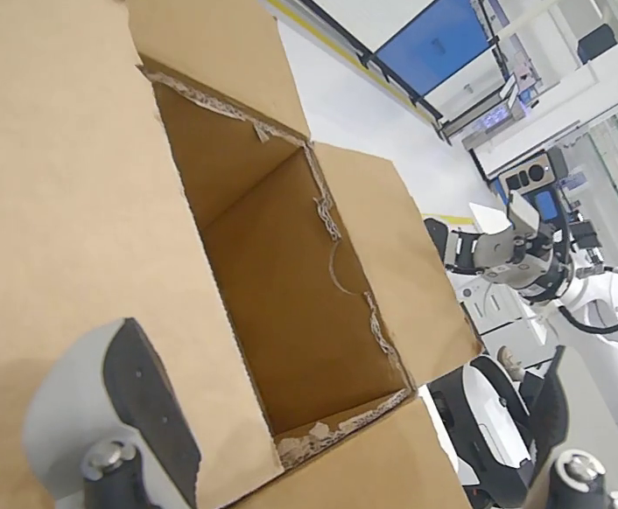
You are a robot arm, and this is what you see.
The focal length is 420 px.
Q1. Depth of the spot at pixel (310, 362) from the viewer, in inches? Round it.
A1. 14 inches

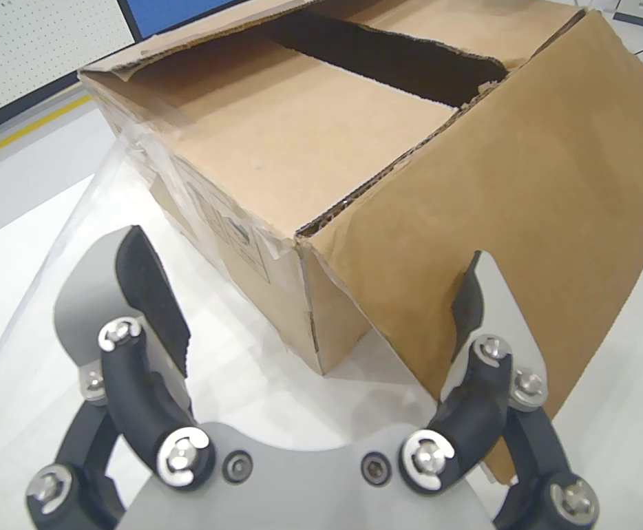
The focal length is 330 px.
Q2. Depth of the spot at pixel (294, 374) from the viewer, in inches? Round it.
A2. 10 inches

